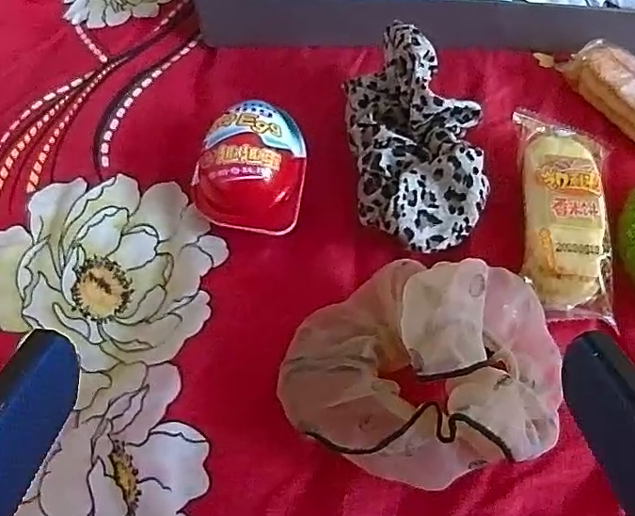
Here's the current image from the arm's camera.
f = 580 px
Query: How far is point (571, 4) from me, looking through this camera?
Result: ~30.3 cm
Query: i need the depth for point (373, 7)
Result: ~31.0 cm
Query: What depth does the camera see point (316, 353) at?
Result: ~23.1 cm
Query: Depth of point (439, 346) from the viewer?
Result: ~19.8 cm
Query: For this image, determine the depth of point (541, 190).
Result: ~25.7 cm
